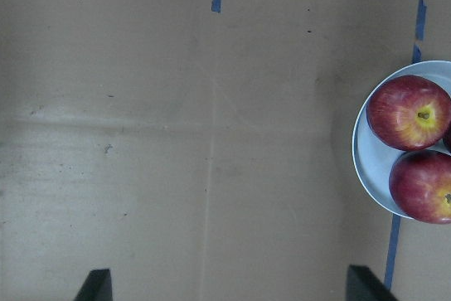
Along the approach direction, how far must the gripper still advance to reach the plate near x=369, y=167? Roughly is fine. Write numbers in words.
thirty centimetres
Operator question: is the plate near x=369, y=167 on the right of the gripper? (yes/no)
yes
